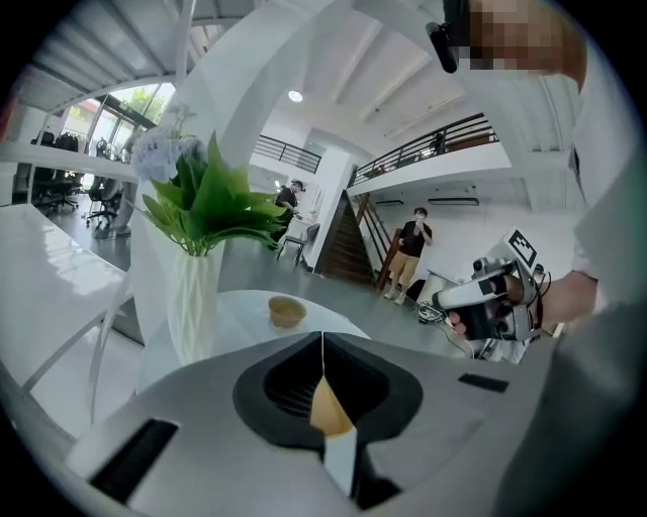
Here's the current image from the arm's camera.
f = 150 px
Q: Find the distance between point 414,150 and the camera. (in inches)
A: 113 in.
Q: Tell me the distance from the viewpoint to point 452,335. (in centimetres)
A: 172 cm.
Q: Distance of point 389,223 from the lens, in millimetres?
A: 4193 mm.
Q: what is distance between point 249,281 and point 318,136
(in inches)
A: 222 in.
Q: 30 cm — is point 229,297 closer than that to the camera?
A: Nope.
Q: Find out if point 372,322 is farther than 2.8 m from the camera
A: Nope.
